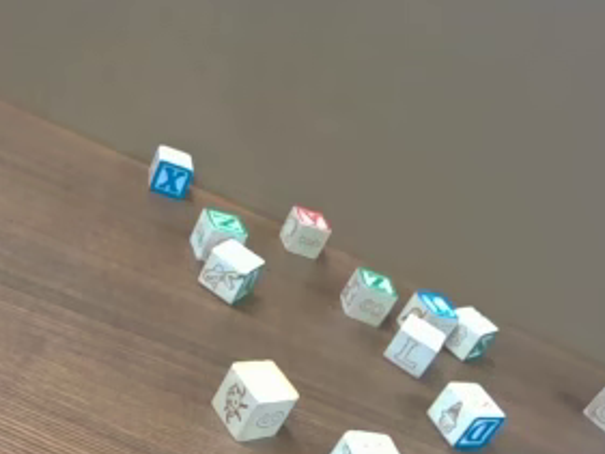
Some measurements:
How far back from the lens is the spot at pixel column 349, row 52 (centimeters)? The camera is 57.6 cm from the spot at pixel column 349, row 52.
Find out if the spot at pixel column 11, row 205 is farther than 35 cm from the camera Yes.
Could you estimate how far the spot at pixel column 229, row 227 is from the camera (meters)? The camera is 0.508 m from the spot at pixel column 229, row 227.
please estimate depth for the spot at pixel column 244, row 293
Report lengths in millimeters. The camera is 486 mm from the spot at pixel column 244, row 293.
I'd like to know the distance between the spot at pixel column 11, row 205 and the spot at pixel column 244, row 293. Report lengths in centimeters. Around 17.0 cm, point to point.
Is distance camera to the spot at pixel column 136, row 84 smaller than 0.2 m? No.
